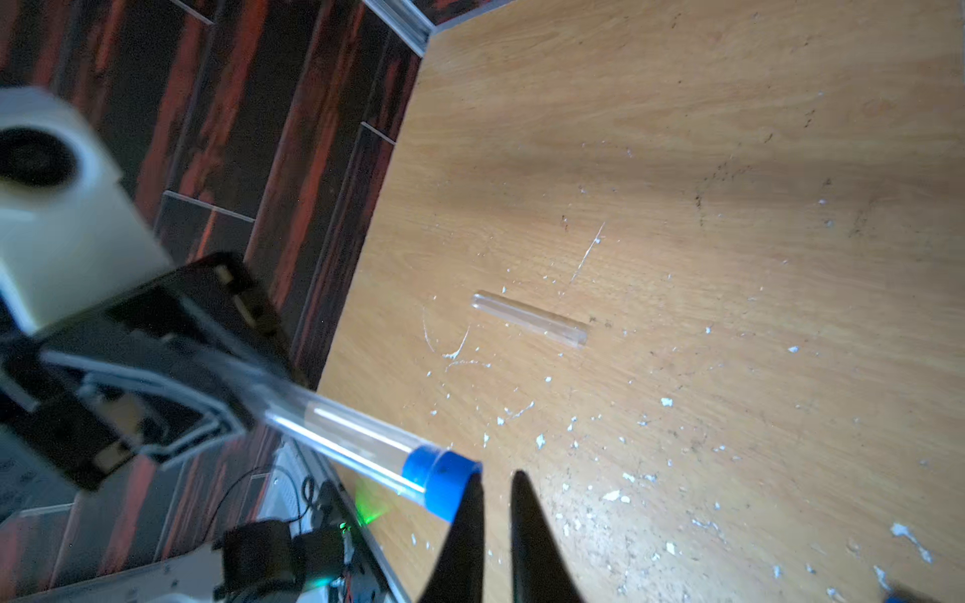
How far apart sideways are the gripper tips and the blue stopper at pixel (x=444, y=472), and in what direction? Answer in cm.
left 1.3 centimeters
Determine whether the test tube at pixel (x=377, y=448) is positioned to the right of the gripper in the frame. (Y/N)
N
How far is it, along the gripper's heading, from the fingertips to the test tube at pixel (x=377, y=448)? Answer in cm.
around 0.9 centimeters
